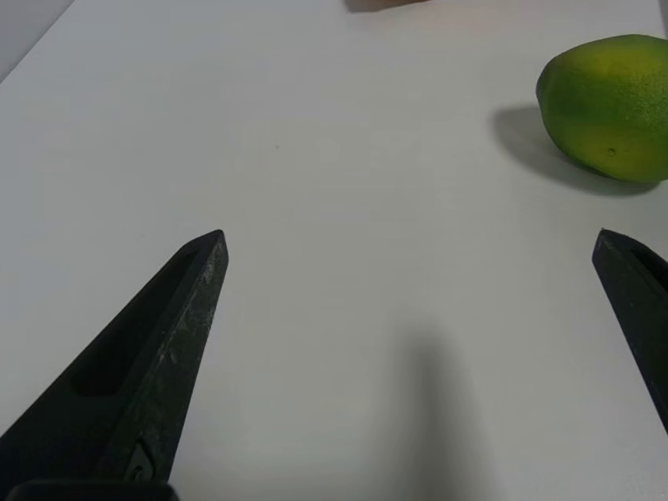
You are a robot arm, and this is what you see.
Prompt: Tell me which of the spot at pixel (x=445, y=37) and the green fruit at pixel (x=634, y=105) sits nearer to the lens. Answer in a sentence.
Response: Between the spot at pixel (x=445, y=37) and the green fruit at pixel (x=634, y=105), the lens is nearest to the green fruit at pixel (x=634, y=105).

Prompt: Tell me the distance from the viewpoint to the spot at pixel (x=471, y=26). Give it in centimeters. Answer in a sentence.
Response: In this image, the depth of the spot at pixel (x=471, y=26) is roughly 41.9 cm.

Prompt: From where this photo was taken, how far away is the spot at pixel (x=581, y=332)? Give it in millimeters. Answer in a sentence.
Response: The camera sees the spot at pixel (x=581, y=332) at a depth of 228 mm.

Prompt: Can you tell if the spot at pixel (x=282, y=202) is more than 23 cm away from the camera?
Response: yes

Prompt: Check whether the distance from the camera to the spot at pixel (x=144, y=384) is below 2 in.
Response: no

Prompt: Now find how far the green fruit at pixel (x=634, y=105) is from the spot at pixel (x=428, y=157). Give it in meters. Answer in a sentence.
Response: From the spot at pixel (x=428, y=157) to the green fruit at pixel (x=634, y=105) it is 0.118 m.

